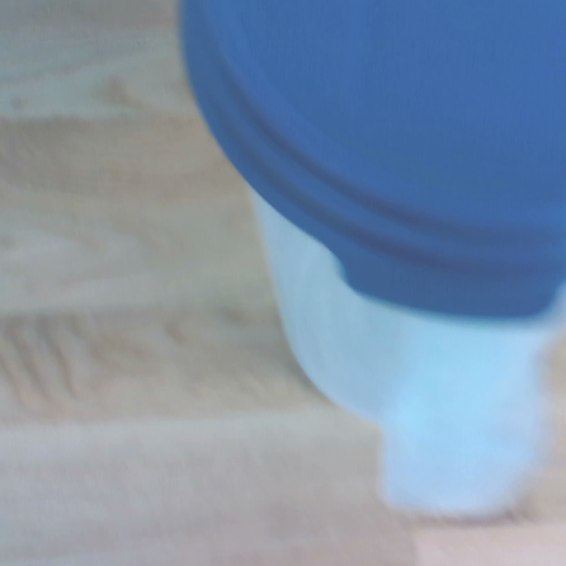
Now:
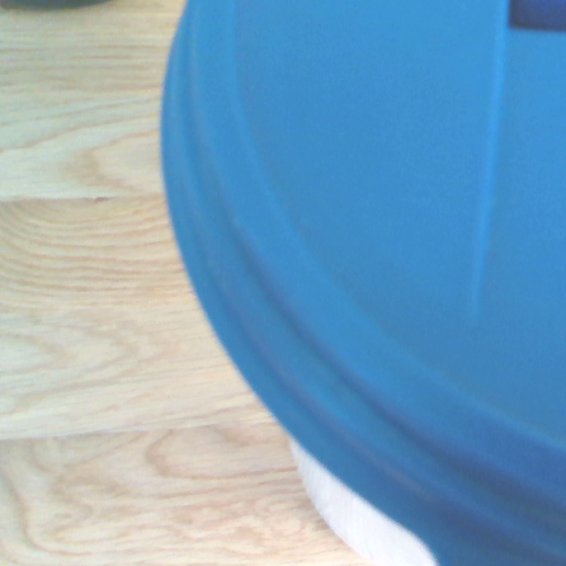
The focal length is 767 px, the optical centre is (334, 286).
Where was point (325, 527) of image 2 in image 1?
[309, 385]
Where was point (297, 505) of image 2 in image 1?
[287, 371]
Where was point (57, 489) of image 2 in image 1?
[95, 353]
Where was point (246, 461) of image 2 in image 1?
[247, 336]
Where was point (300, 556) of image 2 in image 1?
[289, 409]
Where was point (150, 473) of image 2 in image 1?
[169, 344]
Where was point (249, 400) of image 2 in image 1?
[250, 288]
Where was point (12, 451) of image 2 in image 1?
[57, 323]
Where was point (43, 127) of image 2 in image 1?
[76, 56]
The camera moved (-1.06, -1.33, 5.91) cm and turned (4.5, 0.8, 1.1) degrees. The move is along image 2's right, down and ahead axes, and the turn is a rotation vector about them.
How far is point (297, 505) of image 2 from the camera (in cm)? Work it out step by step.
Match in image 1: (287, 371)
Lens distortion: small
With the camera's turn undone = (287, 371) rotated by (-4.5, -0.8, -1.1) degrees = (278, 434)
Parallax in y = 434 − 505 = -71 px
Pixels from centre = 434 − 286 = 148 px
Depth = (focal length × move down − pixels from centre × move ahead) ÷ parallax = (767 × (-1.33) − 148 × 5.91) ÷ (-71) = (-1020.11 − 874.68) ÷ (-71) = -1894.79 ÷ (-71) = 26.7 cm
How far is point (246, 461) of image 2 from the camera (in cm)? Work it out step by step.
Match in image 1: (247, 336)
Lens distortion: small
With the camera's turn undone = (247, 336) rotated by (-4.5, -0.8, -1.1) degrees = (237, 399)
Parallax in y = 399 − 461 = -62 px
Pixels from centre = 399 − 286 = 113 px
Depth = (focal length × move down − pixels from centre × move ahead) ÷ parallax = (767 × (-1.33) − 113 × 5.91) ÷ (-62) = (-1020.11 − 667.83) ÷ (-62) = -1687.94 ÷ (-62) = 27.2 cm
